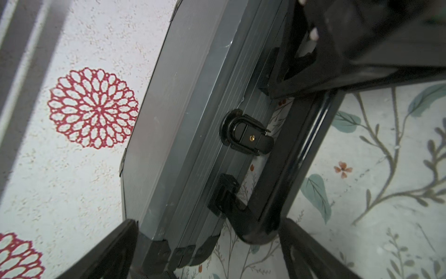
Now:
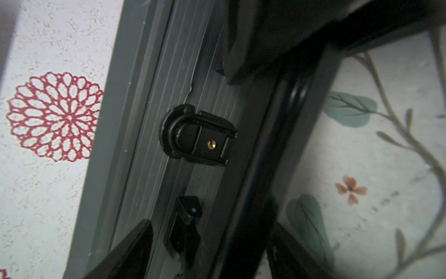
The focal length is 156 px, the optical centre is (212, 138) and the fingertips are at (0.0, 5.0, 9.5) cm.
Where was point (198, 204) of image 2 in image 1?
[235, 180]
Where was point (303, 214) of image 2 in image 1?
[312, 186]
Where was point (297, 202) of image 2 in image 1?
[308, 179]
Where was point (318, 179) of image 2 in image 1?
[323, 164]
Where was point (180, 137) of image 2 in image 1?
[235, 130]
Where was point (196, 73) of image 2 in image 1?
[247, 88]
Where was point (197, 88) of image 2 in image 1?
[248, 98]
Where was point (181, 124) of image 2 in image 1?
[236, 122]
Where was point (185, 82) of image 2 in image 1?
[240, 94]
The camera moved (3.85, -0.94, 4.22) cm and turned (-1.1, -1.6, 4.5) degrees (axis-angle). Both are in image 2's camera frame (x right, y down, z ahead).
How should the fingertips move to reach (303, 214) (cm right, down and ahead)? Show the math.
In image 1: (312, 186)
Lens distortion: small
With the camera's turn undone = (312, 186) rotated by (1.1, 1.6, -4.5) degrees = (321, 175)
Disparity in y = 175 - 214 = -39 px
Pixels from centre = 175 - 138 = 37 px
Depth = (focal length · move down - pixels from centre · move ahead) / disparity = (156 · (-0.94) - 37 · 4.22) / (-39) = (-146.64 - 156.14) / (-39) = -302.78 / (-39) = 7.8 cm
Right of the camera ≈ 4.6 cm
Down from the camera ≈ 3.6 cm
Offset = (right, down, depth) - fingertips = (4.6, 3.6, 7.8) - (0.0, 5.0, 9.5) = (4.6, -1.4, -1.7) cm
If I closed now, would that point be between the fingertips? no
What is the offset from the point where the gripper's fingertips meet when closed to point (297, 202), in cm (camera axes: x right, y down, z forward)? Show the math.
In image 1: (308, 179)
Lens distortion: small
With the camera's turn undone = (308, 179) rotated by (1.1, 1.6, -4.5) degrees = (317, 169)
Disparity in y = 169 - 202 = -33 px
Pixels from centre = 169 - 138 = 31 px
Depth = (focal length · move down - pixels from centre · move ahead) / disparity = (156 · (-0.94) - 31 · 4.22) / (-33) = (-146.64 - 130.82) / (-33) = -277.46 / (-33) = 8.4 cm
Right of the camera ≈ 4.6 cm
Down from the camera ≈ 3.2 cm
Offset = (right, down, depth) - fingertips = (4.6, 3.2, 8.4) - (0.0, 5.0, 9.5) = (4.6, -1.8, -1.1) cm
If I closed now, would that point be between the fingertips? no
